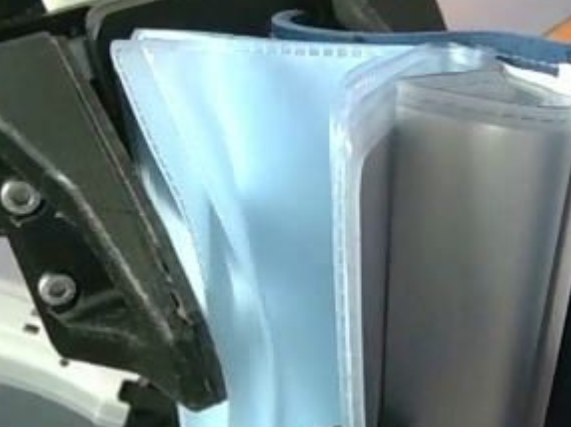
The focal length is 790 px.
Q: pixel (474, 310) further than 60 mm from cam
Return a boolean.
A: True
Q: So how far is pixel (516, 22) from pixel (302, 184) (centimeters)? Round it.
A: Roughly 72 cm.
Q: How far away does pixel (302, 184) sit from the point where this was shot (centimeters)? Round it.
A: Roughly 10 cm.
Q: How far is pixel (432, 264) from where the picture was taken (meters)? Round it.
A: Roughly 0.09 m.
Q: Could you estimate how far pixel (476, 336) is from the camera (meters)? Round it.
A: Roughly 0.09 m.
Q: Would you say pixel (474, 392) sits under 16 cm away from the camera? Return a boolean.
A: True
